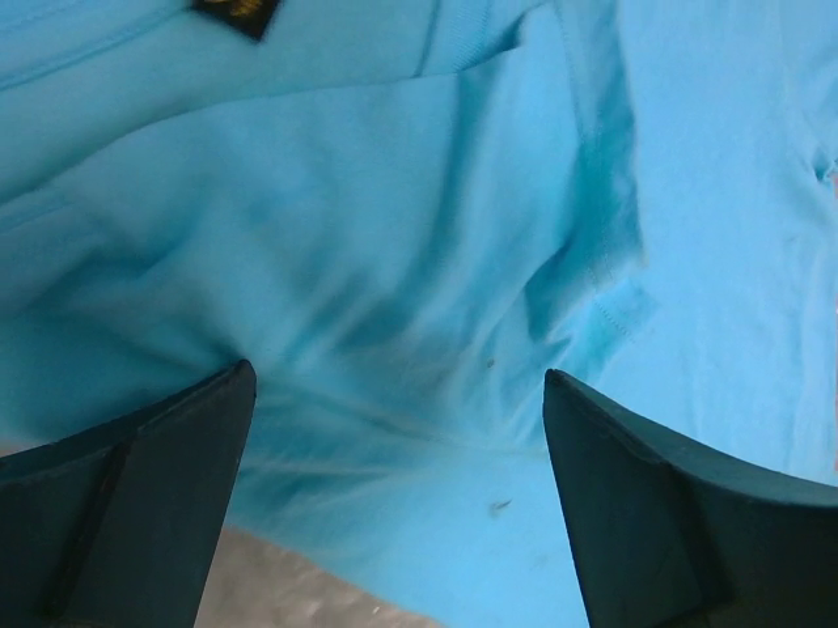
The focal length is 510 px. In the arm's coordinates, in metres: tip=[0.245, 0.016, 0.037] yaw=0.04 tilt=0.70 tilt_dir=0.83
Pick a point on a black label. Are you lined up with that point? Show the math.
Black label: at (245, 18)
Spot straight below the gripper: (355, 339)
Offset right in the image ~ -0.026 m
Offset up in the image ~ 0.092 m
Image right, in the arm's axes = (cos(yaw), sin(yaw)) = (cos(0.04), sin(0.04)) = (0.999, 0.040)
Image up, in the arm's axes = (-sin(yaw), cos(yaw)) = (-0.040, 0.999)
Move = offset right * image right + offset up * image up = -0.026 * (0.999, 0.040) + 0.092 * (-0.040, 0.999) = (-0.030, 0.091) m
Goal = tip + move = (0.245, 0.016) + (-0.030, 0.091) = (0.215, 0.107) m
Length of the move = sqrt((-0.030)**2 + 0.091**2) = 0.096 m
Lined up (within 0.02 m)? 0.096 >= 0.02, so no
